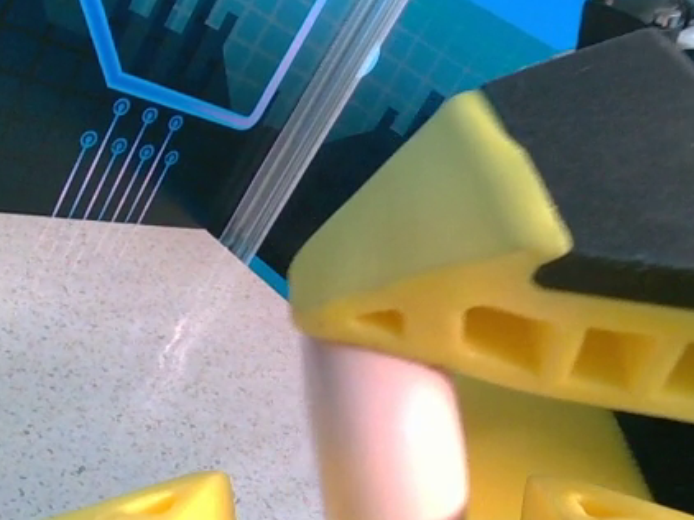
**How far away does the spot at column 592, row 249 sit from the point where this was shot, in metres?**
Roughly 0.065 metres.

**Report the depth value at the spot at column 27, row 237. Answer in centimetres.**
About 56.6 centimetres.

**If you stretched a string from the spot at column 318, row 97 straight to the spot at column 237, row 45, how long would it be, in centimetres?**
I'd say 15.3 centimetres.

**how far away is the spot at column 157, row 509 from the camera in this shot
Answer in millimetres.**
It's about 82 millimetres away.

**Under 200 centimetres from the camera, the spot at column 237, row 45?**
yep

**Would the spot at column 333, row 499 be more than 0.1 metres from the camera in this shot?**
nope

